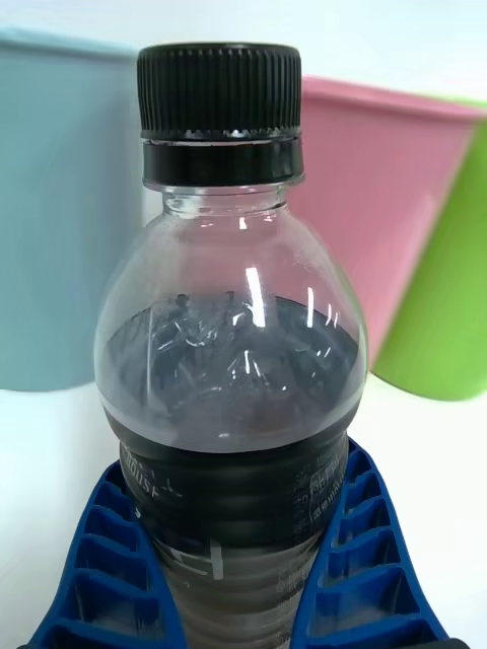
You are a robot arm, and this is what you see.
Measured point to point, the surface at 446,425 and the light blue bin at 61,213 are 32.7 centimetres apart.
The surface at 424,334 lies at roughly 32.4 centimetres from the camera.
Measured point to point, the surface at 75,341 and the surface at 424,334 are 27.0 centimetres apart.
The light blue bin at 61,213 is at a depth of 23.1 centimetres.
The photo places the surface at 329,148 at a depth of 16.2 centimetres.
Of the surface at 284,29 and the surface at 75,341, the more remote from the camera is the surface at 284,29.
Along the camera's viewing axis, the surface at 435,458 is 29.6 centimetres out.
